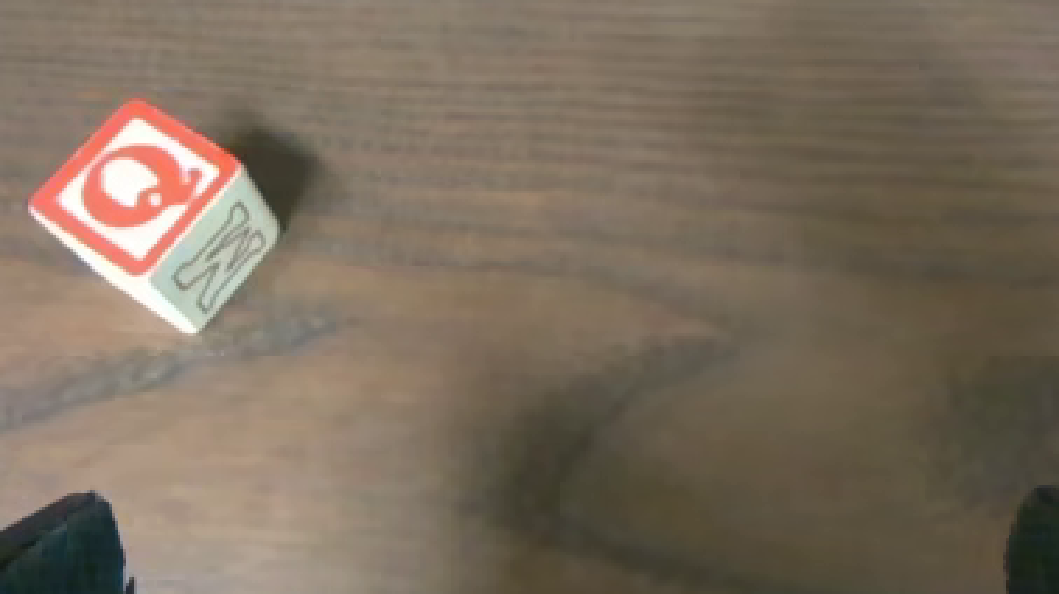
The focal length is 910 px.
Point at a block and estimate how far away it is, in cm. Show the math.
Location: (152, 205)
Edge pixels: (85, 145), (241, 282)
Span in the image = √((241 - 85)² + (282 - 145)²) = 208 px
Real span ≈ 4.0 cm
Depth = focal length · real span / span in the image = 910 · 4.0 / 208 = 17.5 cm
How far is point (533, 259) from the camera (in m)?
0.199
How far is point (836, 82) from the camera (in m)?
0.218
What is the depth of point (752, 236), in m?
0.201
